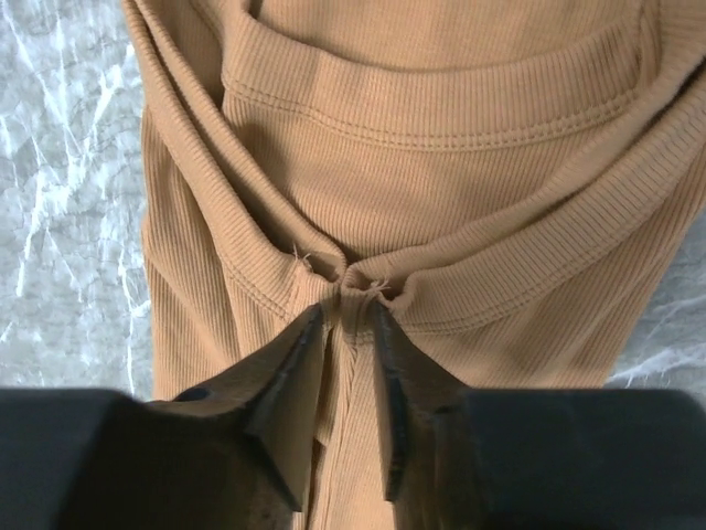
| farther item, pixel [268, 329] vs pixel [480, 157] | Pixel [268, 329] |
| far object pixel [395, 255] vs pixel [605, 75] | Pixel [395, 255] |
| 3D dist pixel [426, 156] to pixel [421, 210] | 0.017 meters |
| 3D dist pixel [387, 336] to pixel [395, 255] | 0.040 meters |
